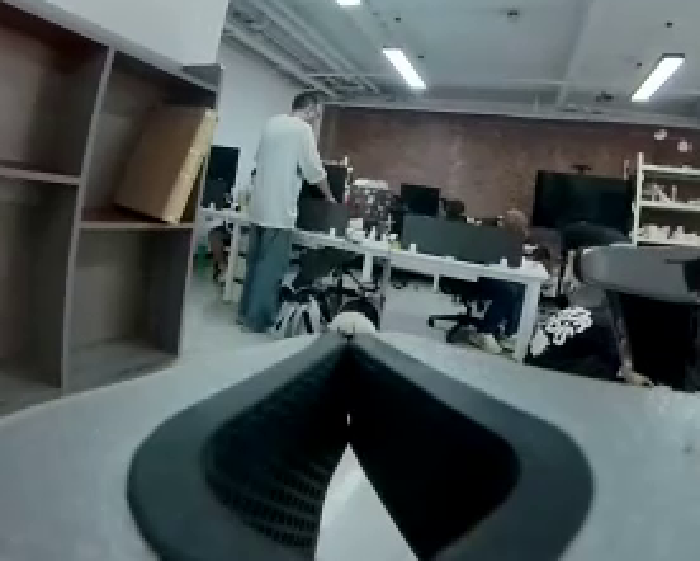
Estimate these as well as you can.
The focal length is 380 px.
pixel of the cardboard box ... (161, 163)
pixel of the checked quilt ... no checked quilt in view
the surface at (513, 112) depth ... 4.4 m
